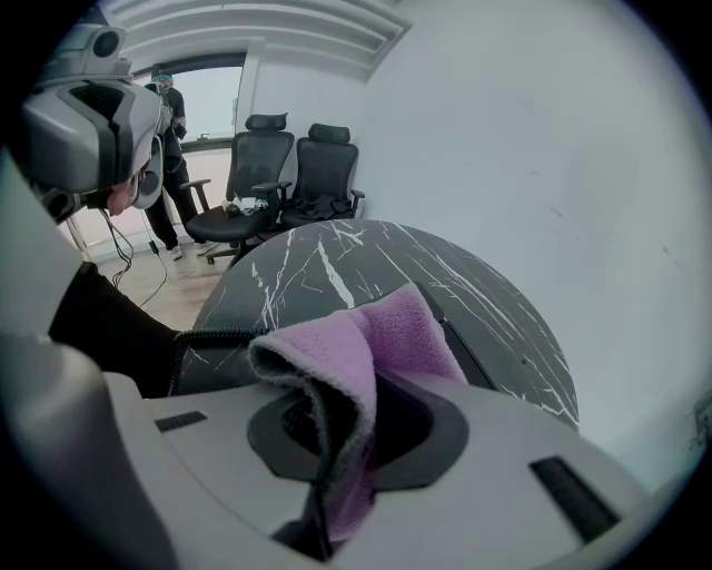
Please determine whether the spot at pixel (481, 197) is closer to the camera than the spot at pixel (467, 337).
No

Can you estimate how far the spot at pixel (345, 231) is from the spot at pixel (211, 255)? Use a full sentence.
The distance separating the spot at pixel (211, 255) and the spot at pixel (345, 231) is roughly 129.2 centimetres.

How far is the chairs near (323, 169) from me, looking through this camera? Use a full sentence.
From the viewpoint of this photo, the chairs near (323, 169) are 120.7 centimetres away.

